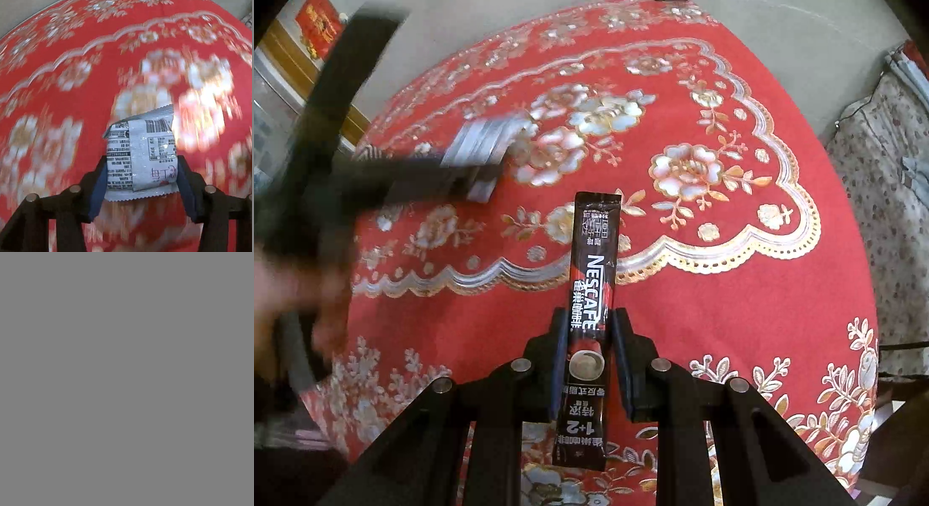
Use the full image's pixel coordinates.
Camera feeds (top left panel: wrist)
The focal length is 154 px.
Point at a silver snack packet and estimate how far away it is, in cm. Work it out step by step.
Pixel: (141, 150)
Edge pixels: (106, 155), (176, 150)
Apparent span = √((176 - 106)² + (155 - 150)²) = 70 px
Actual span ≈ 5.1 cm
Depth = focal length × actual span / apparent span = 154 × 5.1 / 70 = 11.2 cm
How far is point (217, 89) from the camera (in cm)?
16.3
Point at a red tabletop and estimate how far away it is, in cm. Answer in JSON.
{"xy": [43, 71], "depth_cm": 19.2}
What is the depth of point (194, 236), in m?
0.106
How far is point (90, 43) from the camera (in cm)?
20.6
